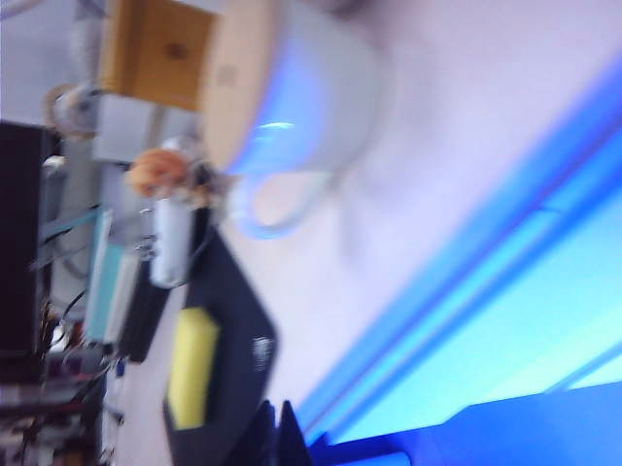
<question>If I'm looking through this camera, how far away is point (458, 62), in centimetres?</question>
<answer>20 centimetres</answer>
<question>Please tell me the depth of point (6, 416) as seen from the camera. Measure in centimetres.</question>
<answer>109 centimetres</answer>
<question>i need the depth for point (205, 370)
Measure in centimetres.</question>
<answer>44 centimetres</answer>
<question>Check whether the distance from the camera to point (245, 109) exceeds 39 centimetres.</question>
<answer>no</answer>
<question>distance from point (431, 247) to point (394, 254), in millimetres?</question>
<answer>27 millimetres</answer>
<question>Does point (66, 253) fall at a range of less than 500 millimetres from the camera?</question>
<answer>no</answer>
